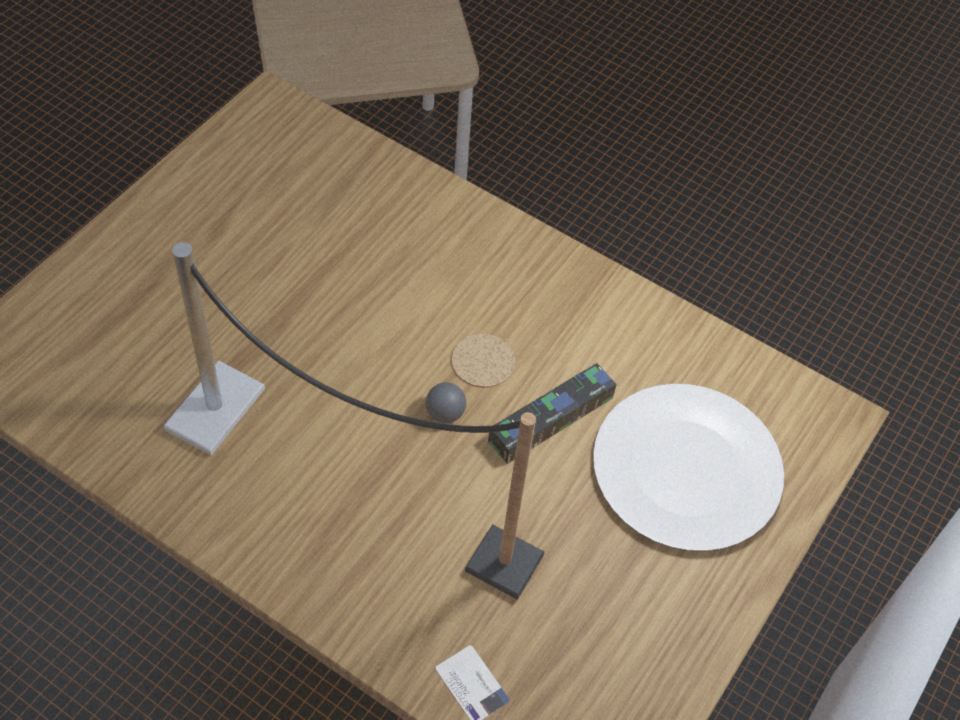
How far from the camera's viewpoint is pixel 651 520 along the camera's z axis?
1.72 meters

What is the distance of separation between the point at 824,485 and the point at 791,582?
0.86 meters

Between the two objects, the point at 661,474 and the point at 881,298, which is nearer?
the point at 661,474

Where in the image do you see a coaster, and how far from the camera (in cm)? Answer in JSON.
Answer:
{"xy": [483, 360], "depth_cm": 186.0}

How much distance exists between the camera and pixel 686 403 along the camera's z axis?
1.83 m

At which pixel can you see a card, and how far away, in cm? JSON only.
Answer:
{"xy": [472, 684], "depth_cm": 159.0}

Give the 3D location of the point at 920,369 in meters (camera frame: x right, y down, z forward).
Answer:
(0.982, 0.021, 2.892)

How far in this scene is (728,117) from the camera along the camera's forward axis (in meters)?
3.31

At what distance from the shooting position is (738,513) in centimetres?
173.5

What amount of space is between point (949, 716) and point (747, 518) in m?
0.99

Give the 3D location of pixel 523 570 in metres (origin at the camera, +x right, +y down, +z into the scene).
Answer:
(0.056, 0.270, 1.665)

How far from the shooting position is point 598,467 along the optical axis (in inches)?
69.22

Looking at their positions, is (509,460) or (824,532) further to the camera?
(824,532)

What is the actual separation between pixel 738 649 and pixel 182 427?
78.8 centimetres

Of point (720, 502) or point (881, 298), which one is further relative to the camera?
point (881, 298)

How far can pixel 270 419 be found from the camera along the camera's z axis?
1789 millimetres

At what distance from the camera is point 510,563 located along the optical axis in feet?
5.48

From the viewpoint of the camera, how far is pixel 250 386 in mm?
1800

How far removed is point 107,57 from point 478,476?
2.04m
